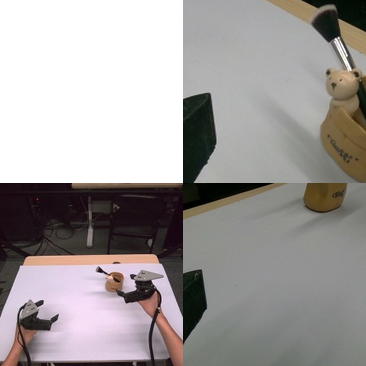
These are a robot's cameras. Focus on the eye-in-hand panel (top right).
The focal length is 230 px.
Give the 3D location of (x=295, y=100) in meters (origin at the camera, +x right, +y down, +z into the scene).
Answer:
(0.029, 0.011, 0.303)

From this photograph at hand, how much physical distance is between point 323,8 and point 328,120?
0.106m

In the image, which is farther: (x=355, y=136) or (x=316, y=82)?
(x=316, y=82)

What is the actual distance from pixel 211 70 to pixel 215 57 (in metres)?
0.031

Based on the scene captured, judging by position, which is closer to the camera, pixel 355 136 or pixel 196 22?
pixel 355 136

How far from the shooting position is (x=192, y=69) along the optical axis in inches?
14.14

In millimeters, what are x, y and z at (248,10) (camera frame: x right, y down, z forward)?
(-55, -176, 504)

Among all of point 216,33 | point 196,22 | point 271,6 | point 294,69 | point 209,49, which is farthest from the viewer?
point 271,6

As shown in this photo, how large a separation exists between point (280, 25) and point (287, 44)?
0.234 ft

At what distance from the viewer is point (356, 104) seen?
0.186m

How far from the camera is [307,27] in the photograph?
0.445 metres

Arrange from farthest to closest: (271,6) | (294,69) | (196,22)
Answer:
(271,6)
(196,22)
(294,69)

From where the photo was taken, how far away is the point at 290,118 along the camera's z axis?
280mm

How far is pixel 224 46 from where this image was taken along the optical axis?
403mm

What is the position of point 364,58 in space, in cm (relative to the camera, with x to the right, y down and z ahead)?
(15.0, -5.4, 36.2)

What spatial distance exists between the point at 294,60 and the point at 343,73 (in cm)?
19.3

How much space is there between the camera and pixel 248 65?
0.362 meters

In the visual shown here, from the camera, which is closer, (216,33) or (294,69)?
(294,69)

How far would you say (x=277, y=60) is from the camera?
37.0 centimetres

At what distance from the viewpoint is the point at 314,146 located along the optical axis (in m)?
0.249

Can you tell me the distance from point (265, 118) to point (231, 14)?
0.300 metres

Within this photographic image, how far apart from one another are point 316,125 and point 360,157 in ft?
0.290

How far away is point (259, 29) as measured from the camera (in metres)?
0.444
